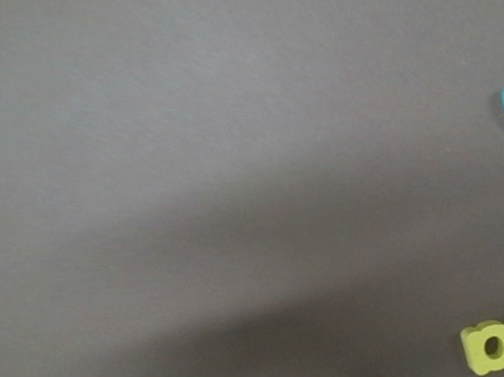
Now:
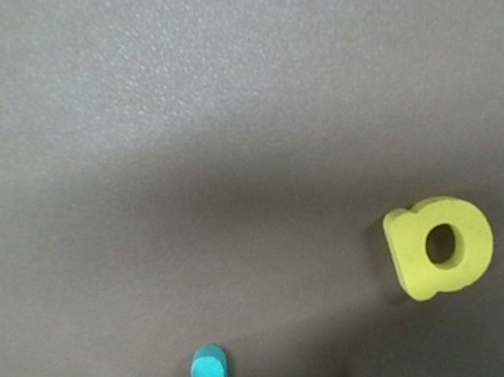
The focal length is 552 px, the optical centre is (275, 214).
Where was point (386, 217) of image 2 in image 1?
[463, 331]
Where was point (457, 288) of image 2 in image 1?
[500, 368]
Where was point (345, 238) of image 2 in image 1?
[441, 342]
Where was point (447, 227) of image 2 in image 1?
[495, 338]
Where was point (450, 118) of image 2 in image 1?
[496, 280]
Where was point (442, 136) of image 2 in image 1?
[492, 290]
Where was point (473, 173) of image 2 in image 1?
out of view
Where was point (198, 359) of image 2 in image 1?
out of view
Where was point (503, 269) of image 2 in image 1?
out of view
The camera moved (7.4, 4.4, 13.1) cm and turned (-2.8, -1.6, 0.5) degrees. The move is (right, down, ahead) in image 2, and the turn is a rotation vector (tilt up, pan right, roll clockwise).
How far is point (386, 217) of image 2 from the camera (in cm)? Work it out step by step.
In image 1: (463, 331)
Lens distortion: small
Without the rotation = (463, 331) rotated by (2.8, 1.6, -0.5) degrees = (479, 302)
Disparity in x = 479 - 386 = 93 px
Pixels from centre = 479 - 275 = 204 px
Depth = (focal length * move right - pixels from centre * move ahead) / disparity = (552 * 7.4 - 204 * 13.1) / 93 = (4084.8 - 2672.4) / 93 = 1412.4 / 93 = 15.2 cm
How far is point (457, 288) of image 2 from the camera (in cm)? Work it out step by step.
In image 1: (500, 368)
Lens distortion: small
Without the rotation = (500, 368) rotated by (2.8, 1.6, -0.5) degrees = (517, 339)
Disparity in x = 517 - 457 = 60 px
Pixels from centre = 517 - 275 = 242 px
Depth = (focal length * move right - pixels from centre * move ahead) / disparity = (552 * 7.4 - 242 * 13.1) / 60 = (4084.8 - 3170.2) / 60 = 914.6 / 60 = 15.2 cm
